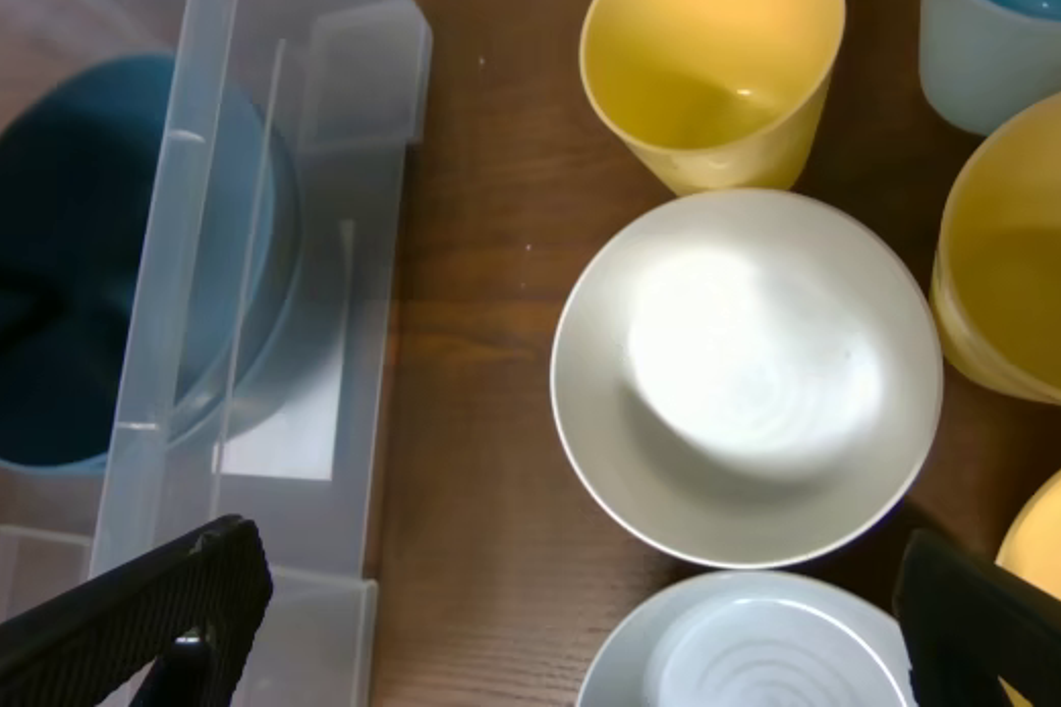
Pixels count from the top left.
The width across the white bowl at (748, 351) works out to 11.8 centimeters.
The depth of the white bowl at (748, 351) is 24.8 centimeters.
